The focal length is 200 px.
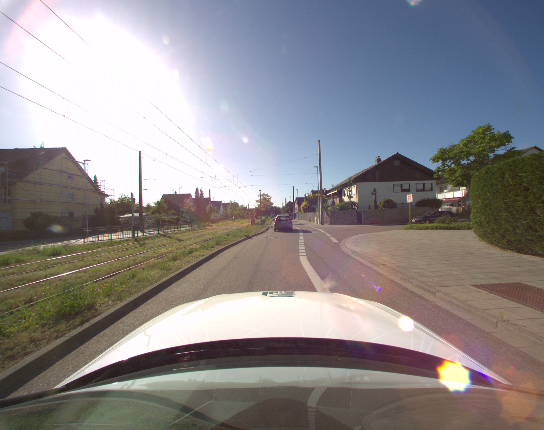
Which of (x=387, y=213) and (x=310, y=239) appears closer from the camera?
(x=310, y=239)

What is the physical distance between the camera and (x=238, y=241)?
11.3 metres

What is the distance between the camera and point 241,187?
29.2 m

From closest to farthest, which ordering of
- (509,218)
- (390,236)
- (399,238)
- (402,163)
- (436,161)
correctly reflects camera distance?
1. (509,218)
2. (399,238)
3. (390,236)
4. (436,161)
5. (402,163)

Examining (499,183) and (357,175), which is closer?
(499,183)

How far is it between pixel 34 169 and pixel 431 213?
4602 cm

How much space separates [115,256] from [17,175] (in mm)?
28623

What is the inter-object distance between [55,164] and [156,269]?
1376 inches

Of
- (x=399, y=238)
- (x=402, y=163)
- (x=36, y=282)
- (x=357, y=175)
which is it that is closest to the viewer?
(x=36, y=282)

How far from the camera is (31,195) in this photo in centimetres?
2446

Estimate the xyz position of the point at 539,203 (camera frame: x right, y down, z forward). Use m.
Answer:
(6.69, -0.24, 5.16)

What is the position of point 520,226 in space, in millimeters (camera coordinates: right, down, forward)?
(6723, 338, 5588)

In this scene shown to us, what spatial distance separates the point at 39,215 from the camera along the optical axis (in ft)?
67.8

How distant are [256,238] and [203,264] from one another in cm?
678

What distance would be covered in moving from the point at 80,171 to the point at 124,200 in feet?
89.5

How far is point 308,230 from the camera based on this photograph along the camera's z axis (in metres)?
18.9

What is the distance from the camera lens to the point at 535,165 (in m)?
5.16

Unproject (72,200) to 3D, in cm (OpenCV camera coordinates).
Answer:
(-2956, -187, 2959)

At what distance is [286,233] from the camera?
16013mm

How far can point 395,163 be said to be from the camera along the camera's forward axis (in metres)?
29.6

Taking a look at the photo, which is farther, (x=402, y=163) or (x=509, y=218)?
(x=402, y=163)

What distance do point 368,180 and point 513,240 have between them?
82.7ft

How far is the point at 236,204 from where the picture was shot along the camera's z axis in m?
57.1
